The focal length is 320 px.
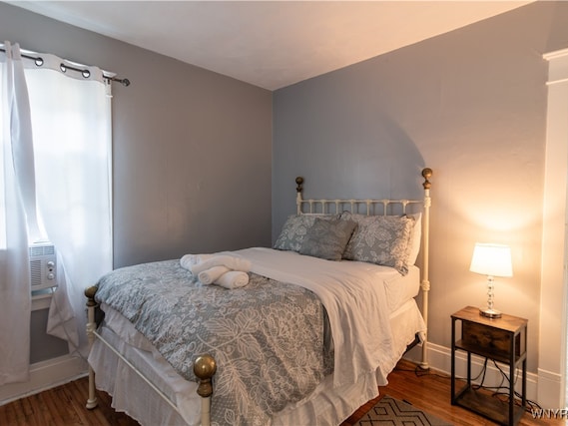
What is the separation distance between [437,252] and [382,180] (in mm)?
773

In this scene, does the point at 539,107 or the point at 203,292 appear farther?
the point at 539,107

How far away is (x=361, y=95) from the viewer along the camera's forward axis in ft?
10.0

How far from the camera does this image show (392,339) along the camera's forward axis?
2.08 m

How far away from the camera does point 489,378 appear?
2355 millimetres

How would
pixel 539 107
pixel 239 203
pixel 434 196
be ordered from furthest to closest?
pixel 239 203 > pixel 434 196 > pixel 539 107

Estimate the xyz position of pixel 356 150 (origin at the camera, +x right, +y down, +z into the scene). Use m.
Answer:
(0.70, -0.61, 3.10)

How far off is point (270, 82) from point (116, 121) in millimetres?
1743

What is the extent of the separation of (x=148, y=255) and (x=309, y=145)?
6.59 ft

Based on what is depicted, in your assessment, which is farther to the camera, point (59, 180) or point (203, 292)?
point (59, 180)

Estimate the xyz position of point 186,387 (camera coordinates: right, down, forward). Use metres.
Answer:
(-0.42, 0.74, 1.33)

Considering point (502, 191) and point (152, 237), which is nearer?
point (502, 191)

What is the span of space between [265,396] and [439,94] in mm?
2508

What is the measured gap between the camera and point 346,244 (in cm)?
264

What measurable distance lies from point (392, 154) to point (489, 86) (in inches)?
32.4

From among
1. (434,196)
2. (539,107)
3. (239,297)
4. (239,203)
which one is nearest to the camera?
(239,297)

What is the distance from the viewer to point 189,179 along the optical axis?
10.1 ft

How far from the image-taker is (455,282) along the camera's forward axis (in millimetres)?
2529

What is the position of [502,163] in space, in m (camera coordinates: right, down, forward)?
(1.54, -0.35, 2.30)

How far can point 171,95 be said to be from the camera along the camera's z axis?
2915mm

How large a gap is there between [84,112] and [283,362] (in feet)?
7.45

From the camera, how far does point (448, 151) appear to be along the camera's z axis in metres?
2.54

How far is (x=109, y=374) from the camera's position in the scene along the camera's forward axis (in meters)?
1.89
